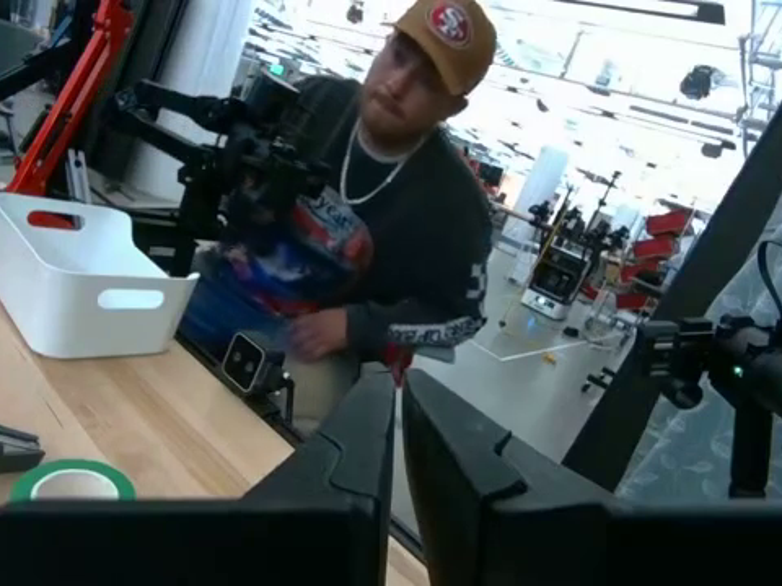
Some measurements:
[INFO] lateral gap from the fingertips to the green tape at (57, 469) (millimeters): 175 left
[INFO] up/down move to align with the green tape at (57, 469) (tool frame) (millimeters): 135 down
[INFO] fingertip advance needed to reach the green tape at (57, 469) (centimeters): 14.7
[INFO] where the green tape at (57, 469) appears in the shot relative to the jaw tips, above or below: below
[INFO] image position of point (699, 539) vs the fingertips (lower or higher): lower
